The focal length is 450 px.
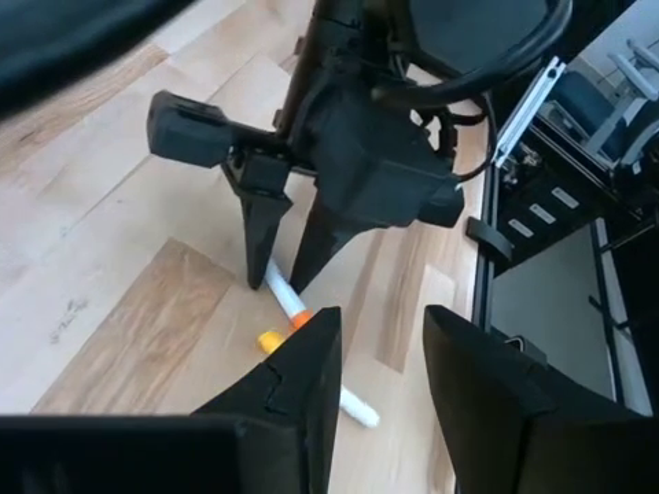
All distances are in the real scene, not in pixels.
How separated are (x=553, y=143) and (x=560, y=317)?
5.346 ft

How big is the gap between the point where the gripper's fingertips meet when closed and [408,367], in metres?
0.215

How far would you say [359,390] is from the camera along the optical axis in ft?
0.921

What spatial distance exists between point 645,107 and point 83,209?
2.235m

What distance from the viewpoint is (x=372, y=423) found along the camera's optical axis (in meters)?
0.272

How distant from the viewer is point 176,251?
0.269 meters

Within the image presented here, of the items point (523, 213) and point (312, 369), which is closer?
point (312, 369)

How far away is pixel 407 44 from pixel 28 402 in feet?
0.702

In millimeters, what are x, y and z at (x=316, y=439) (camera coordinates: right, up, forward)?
(-2, -30, 70)

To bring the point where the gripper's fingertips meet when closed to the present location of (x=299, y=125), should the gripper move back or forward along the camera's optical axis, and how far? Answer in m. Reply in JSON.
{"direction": "forward", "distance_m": 0.122}

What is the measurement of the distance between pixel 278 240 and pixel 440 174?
144 mm

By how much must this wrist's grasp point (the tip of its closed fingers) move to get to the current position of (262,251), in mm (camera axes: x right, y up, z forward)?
(-54, 17, 159)

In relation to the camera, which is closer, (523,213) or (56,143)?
(56,143)

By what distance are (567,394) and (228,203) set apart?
270mm

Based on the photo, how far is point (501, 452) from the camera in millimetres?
66

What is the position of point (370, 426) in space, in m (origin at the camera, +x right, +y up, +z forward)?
(0.025, -0.110, 0.271)

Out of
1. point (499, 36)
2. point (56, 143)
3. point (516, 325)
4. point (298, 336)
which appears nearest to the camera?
point (298, 336)

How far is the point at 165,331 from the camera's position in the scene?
0.241 m

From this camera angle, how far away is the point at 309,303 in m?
0.297

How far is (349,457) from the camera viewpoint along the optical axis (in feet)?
0.834

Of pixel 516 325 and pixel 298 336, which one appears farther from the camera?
pixel 516 325

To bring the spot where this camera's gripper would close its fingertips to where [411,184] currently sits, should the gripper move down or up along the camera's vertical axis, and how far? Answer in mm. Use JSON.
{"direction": "up", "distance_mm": 48}

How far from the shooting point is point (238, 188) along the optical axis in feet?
0.788

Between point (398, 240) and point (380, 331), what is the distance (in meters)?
0.092

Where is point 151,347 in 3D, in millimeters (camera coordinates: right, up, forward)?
(-92, -52, 233)

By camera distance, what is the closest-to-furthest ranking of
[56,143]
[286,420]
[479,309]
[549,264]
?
[286,420] < [56,143] < [479,309] < [549,264]

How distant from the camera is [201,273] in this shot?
26.9 cm
